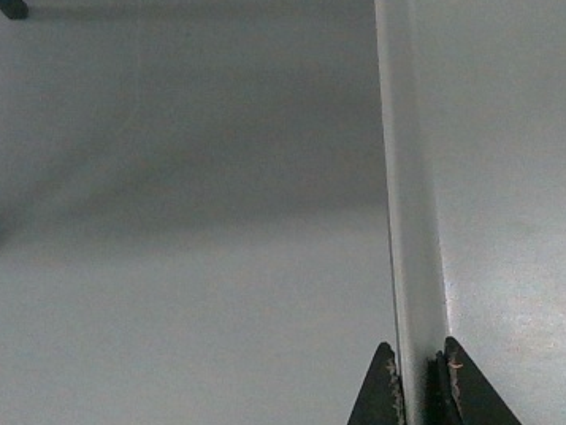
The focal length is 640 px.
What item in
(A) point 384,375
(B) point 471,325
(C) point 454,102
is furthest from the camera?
(C) point 454,102

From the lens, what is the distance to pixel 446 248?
0.110 metres

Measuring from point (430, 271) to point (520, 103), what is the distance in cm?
4.2

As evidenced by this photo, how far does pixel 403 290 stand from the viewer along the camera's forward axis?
0.344 ft

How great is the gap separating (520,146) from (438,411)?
5.8 cm

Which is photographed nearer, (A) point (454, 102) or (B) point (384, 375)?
(B) point (384, 375)

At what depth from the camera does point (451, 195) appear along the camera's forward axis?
0.115 meters

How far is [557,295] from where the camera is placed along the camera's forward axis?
0.102m

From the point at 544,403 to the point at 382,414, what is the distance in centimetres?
3.3

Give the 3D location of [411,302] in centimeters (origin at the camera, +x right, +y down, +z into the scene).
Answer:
(2.1, 1.5, 10.5)

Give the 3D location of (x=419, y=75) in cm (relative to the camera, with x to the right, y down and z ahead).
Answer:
(2.8, -2.8, 12.9)

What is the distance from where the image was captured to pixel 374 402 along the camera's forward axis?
7.9cm

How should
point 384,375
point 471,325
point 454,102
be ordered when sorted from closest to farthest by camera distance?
point 384,375 → point 471,325 → point 454,102

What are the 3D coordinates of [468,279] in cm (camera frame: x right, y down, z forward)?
(3.2, 1.2, 10.7)

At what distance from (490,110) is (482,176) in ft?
0.052

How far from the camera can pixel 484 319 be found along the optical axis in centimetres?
10.3

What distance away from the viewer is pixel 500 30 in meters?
0.133

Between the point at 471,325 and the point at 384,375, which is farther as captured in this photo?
the point at 471,325

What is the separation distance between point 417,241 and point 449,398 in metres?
0.035

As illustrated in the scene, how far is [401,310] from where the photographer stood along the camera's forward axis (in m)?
0.103

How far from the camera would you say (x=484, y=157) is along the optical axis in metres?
0.118
